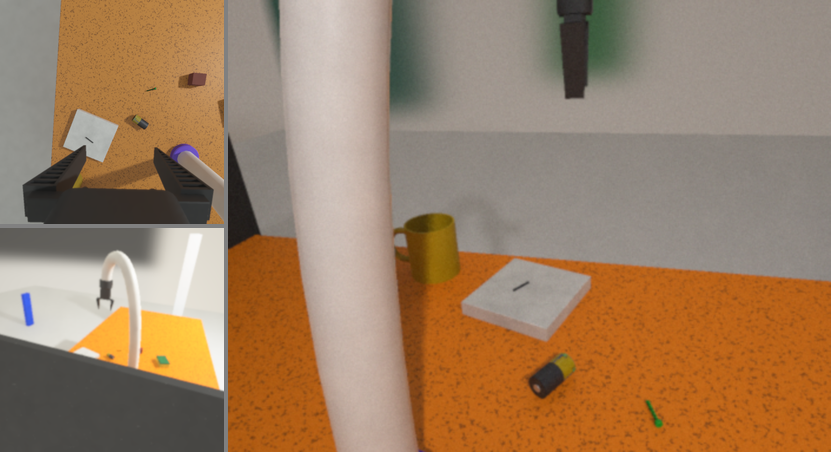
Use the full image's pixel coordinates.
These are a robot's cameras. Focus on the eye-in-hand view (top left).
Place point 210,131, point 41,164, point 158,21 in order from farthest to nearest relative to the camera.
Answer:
point 41,164 → point 210,131 → point 158,21

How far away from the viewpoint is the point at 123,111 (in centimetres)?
43.0

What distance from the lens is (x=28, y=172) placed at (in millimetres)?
1328

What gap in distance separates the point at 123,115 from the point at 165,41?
0.269 metres

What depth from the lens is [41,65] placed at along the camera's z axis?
119.1 centimetres

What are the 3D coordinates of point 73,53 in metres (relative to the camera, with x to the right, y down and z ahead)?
(-0.117, -0.182, 0.422)

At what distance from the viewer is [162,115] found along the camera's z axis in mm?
421

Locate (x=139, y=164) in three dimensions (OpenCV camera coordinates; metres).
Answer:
(0.096, 0.183, 0.448)

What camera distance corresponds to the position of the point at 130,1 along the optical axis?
389 mm

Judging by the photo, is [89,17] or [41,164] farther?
[41,164]

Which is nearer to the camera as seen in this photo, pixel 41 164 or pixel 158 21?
pixel 158 21

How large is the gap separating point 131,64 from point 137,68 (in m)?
0.024

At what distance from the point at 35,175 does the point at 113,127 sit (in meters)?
1.291

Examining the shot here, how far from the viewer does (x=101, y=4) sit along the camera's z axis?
1.303 ft

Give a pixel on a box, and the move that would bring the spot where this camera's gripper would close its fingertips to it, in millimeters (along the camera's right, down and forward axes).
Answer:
(92, 132), offset (-67, 23, 294)

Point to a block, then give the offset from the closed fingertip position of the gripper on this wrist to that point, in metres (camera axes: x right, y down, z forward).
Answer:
[197, 79], offset (0.247, -0.139, 0.239)

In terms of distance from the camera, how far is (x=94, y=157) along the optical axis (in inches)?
17.15

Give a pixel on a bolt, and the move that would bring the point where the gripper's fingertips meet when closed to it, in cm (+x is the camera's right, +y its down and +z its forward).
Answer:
[152, 89], offset (12.1, -11.4, 27.7)

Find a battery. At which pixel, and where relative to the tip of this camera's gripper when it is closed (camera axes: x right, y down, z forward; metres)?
(140, 122), offset (0.081, -0.011, 0.272)

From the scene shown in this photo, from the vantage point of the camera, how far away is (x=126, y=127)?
1.429ft

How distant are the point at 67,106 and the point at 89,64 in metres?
0.154
